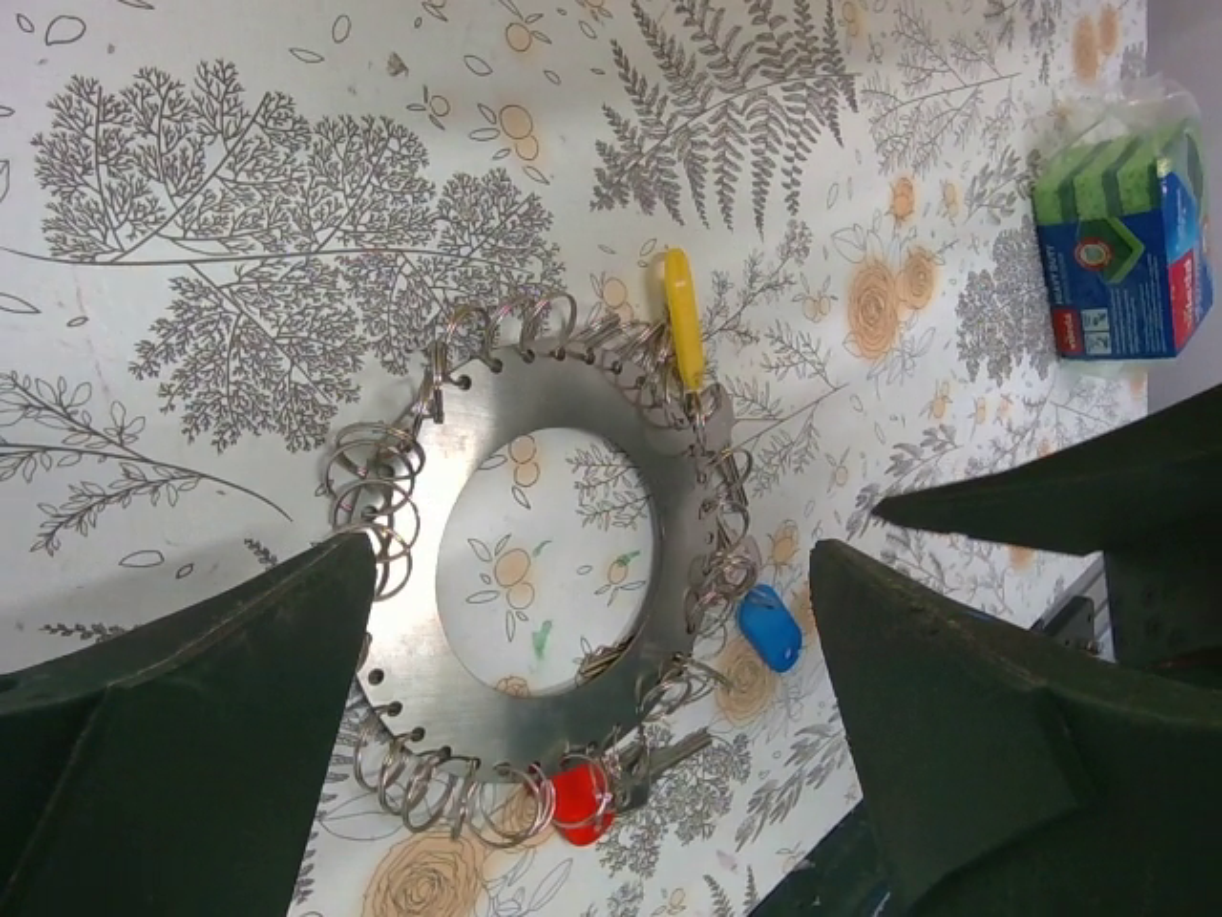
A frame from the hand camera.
**Question:** Which is nearer to bumping into the bottom border of the picture: the yellow tag seen at 680,291 or the red tag seen at 579,784?
**Answer:** the red tag

**Question:** If you nudge a selection box from the blue tag seen at 770,629 to the red tag seen at 579,784 on this image using arrow keys, do you press left or right?
**Answer:** left

**Question:** Asked to hand over the left-hand one of the two as seen in the picture, which would you give, the red tag seen at 579,784 or the blue tag seen at 770,629?
**Answer:** the red tag

